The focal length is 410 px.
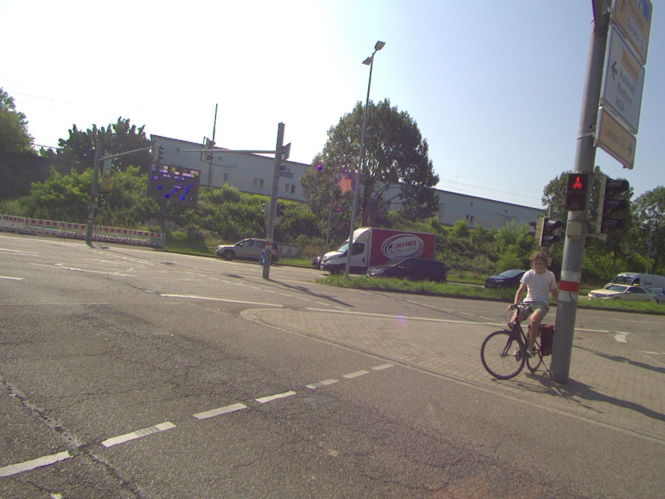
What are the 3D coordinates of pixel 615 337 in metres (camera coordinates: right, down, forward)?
(8.97, 2.69, 12.41)

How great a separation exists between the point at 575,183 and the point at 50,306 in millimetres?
8596

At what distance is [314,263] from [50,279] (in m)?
20.2

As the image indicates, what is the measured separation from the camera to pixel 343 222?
3583 cm

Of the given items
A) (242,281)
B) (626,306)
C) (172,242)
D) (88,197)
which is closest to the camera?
(242,281)

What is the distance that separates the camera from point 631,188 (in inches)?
228

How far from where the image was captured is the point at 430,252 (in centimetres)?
2460

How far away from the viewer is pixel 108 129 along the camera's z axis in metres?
60.0

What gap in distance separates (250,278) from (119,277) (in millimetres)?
5425

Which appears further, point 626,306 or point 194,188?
point 194,188

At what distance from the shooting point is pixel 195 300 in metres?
9.79

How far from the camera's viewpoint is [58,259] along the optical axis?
15083mm

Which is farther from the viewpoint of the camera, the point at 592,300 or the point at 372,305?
the point at 592,300

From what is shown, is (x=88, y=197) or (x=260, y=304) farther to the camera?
(x=88, y=197)

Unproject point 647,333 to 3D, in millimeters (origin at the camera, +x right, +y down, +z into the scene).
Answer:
(11676, 2988, 14477)

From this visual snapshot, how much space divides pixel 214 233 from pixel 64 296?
2763 cm

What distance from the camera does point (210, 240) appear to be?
34.0m

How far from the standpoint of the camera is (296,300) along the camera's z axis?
11.9 metres

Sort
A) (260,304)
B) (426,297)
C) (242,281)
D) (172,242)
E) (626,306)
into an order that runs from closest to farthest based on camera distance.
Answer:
(260,304), (242,281), (426,297), (626,306), (172,242)

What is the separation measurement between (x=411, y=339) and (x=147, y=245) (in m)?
27.4

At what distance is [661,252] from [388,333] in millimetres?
49298

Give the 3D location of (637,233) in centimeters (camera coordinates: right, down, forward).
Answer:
(3488, -184, 4498)

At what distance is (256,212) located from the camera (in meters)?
39.2
